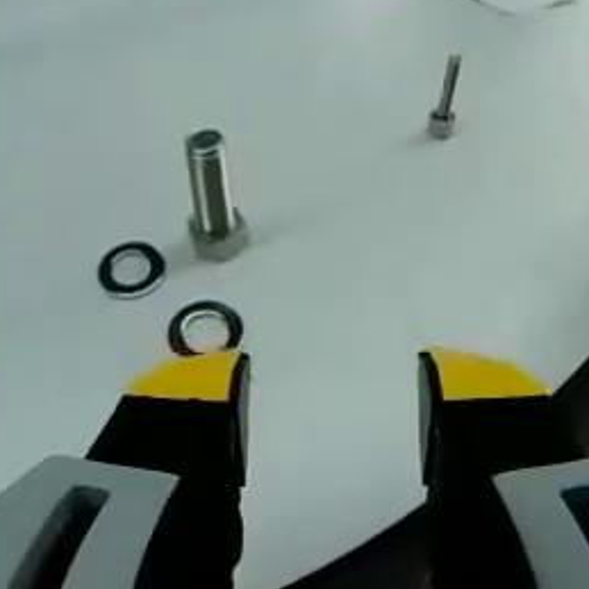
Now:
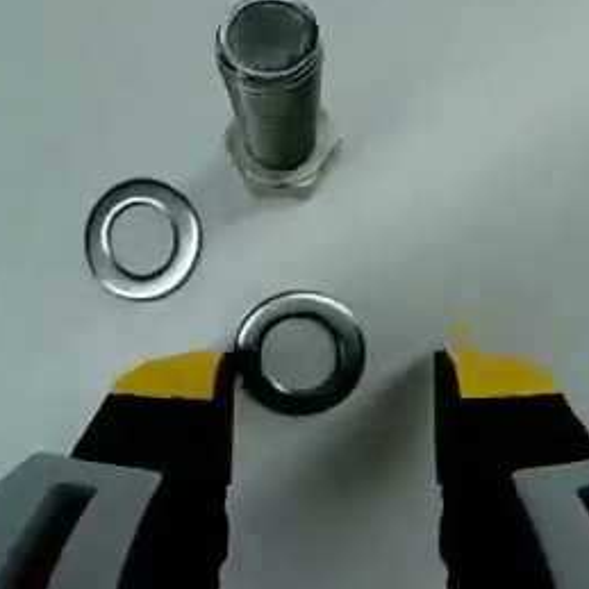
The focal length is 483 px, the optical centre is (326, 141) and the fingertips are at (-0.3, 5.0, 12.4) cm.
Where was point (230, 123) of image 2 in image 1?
[192, 217]
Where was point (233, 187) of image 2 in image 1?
[188, 253]
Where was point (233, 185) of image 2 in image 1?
[189, 252]
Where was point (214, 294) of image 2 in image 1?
[166, 299]
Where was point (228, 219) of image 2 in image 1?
[183, 267]
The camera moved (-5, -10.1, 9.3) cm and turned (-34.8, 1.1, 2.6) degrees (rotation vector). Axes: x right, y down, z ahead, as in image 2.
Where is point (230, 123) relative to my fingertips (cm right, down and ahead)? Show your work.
Match in image 1: (192, 217)
Lens distortion: small
Corrected for the turn = (192, 217) rotated by (34.8, -1.1, -2.6) degrees = (165, -86)
Parallax in y = -86 - 123 = -209 px
Pixels from centre = -86 - 141 = -227 px
Depth = (focal length · move down - pixels from centre · move ahead) / parallax = (483 · (-10.1) - (-227) · 9.3) / (-209) = (-4878.3 - (-2111.1)) / (-209) = -2767.2 / (-209) = 13.2 cm
Right of the camera = (x - centre x) · depth / focal length = (230 - 326) · 13.2 / 483 = -2.6 cm
Down from the camera = (y - centre y) · depth / focal length = (123 - 141) · 13.2 / 483 = -0.5 cm
From the fingertips = (right, down, depth) - fingertips = (-2.6, -0.5, 13.2) - (-0.3, 5.0, 12.4) = (-2.3, -5.5, 0.8) cm
Would closing now pinch that exact spot? no
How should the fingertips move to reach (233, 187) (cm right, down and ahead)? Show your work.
Match in image 1: (188, 253)
Lens distortion: small
Corrected for the turn = (188, 253) rotated by (34.8, -1.1, -2.6) degrees = (170, -45)
Parallax in y = -45 - 187 = -232 px
Pixels from centre = -45 - 141 = -186 px
Depth = (focal length · move down - pixels from centre · move ahead) / parallax = (483 · (-10.1) - (-186) · 9.3) / (-232) = (-4878.3 - (-1729.8)) / (-232) = -3148.5 / (-232) = 13.6 cm
Right of the camera = (x - centre x) · depth / focal length = (233 - 326) · 13.6 / 483 = -2.6 cm
Down from the camera = (y - centre y) · depth / focal length = (187 - 141) · 13.6 / 483 = 1.3 cm
From the fingertips = (right, down, depth) - fingertips = (-2.6, 1.3, 13.6) - (-0.3, 5.0, 12.4) = (-2.3, -3.7, 1.2) cm
Would closing now pinch that exact spot? no
